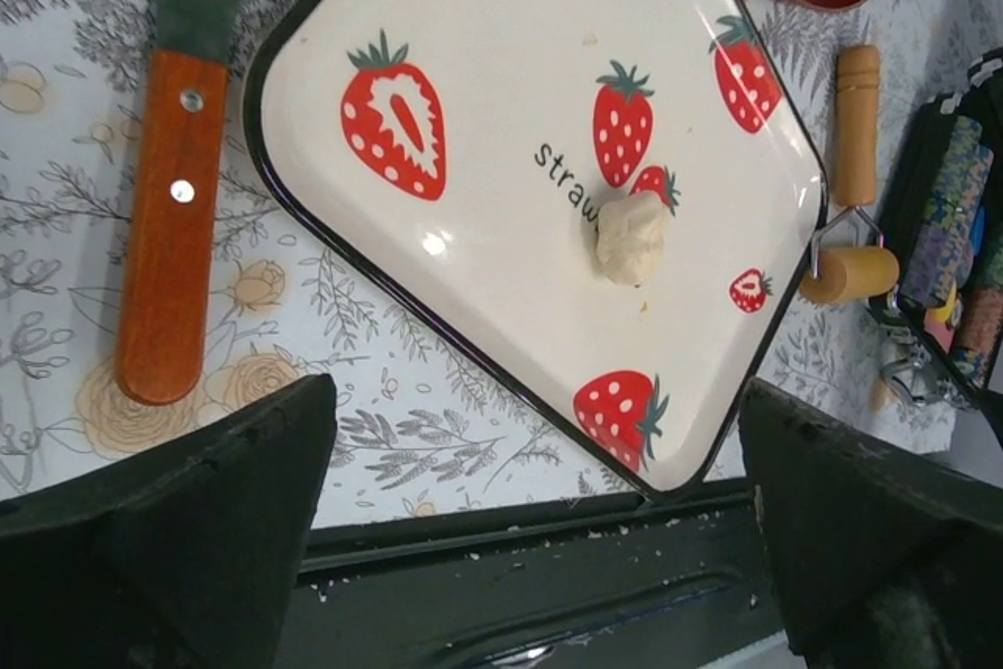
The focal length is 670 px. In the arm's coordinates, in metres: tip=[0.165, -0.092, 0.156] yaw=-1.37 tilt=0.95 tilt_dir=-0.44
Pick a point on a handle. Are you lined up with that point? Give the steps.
Handle: at (166, 279)
Where the gripper would land if it went straight down: (289, 299)
Gap right in the image ≈ -0.046 m
Gap up in the image ≈ 0.014 m
Image right, in the arm's axes = (cos(yaw), sin(yaw)) = (cos(-1.37), sin(-1.37)) = (0.199, -0.980)
Image up, in the arm's axes = (-sin(yaw), cos(yaw)) = (0.980, 0.199)
Move = gap right × image right + gap up × image up = -0.046 × (0.199, -0.980) + 0.014 × (0.980, 0.199) = (0.005, 0.048) m
Target = tip + move = (0.165, -0.092) + (0.005, 0.048) = (0.170, -0.044) m
Distance to move = √(0.005² + 0.048²) = 0.048 m
Lined up (within 0.02 m)? 0.048 ≥ 0.02, so no
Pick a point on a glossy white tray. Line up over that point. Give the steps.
Glossy white tray: at (447, 128)
Where the gripper would land if it went straight down: (289, 299)
Gap right in the image ≈ 0.072 m
Gap up in the image ≈ 0.069 m
Image right, in the arm's axes = (cos(yaw), sin(yaw)) = (cos(-1.37), sin(-1.37)) = (0.199, -0.980)
Image up, in the arm's axes = (-sin(yaw), cos(yaw)) = (0.980, 0.199)
Move = gap right × image right + gap up × image up = 0.072 × (0.199, -0.980) + 0.069 × (0.980, 0.199) = (0.082, -0.057) m
Target = tip + move = (0.165, -0.092) + (0.082, -0.057) = (0.247, -0.149) m
Distance to move = √(0.082² + (-0.057)²) = 0.100 m
Already lined up (within 0.02 m)? 0.100 ≥ 0.02, so no
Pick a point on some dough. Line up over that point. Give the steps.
Dough: at (631, 216)
Where the gripper would land if it went straight down: (289, 299)
Gap right in the image ≈ 0.164 m
Gap up in the image ≈ 0.030 m
Image right, in the arm's axes = (cos(yaw), sin(yaw)) = (cos(-1.37), sin(-1.37)) = (0.199, -0.980)
Image up, in the arm's axes = (-sin(yaw), cos(yaw)) = (0.980, 0.199)
Move = gap right × image right + gap up × image up = 0.164 × (0.199, -0.980) + 0.030 × (0.980, 0.199) = (0.062, -0.155) m
Target = tip + move = (0.165, -0.092) + (0.062, -0.155) = (0.227, -0.247) m
Distance to move = √(0.062² + (-0.155)²) = 0.167 m
Already lined up (within 0.02 m)? 0.167 ≥ 0.02, so no
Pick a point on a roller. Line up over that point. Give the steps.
Roller: at (852, 271)
Where the gripper would land if it went straight down: (289, 299)
Gap right in the image ≈ 0.384 m
Gap up in the image ≈ -0.013 m, after correcting for the viewing angle (in raw pixels, the point is above the landing spot)
Image right, in the arm's axes = (cos(yaw), sin(yaw)) = (cos(-1.37), sin(-1.37)) = (0.199, -0.980)
Image up, in the arm's axes = (-sin(yaw), cos(yaw)) = (0.980, 0.199)
Move = gap right × image right + gap up × image up = 0.384 × (0.199, -0.980) + (-0.013) × (0.980, 0.199) = (0.064, -0.379) m
Target = tip + move = (0.165, -0.092) + (0.064, -0.379) = (0.229, -0.471) m
Distance to move = √(0.064² + (-0.379)²) = 0.384 m
Already lined up (within 0.02 m)? 0.384 ≥ 0.02, so no
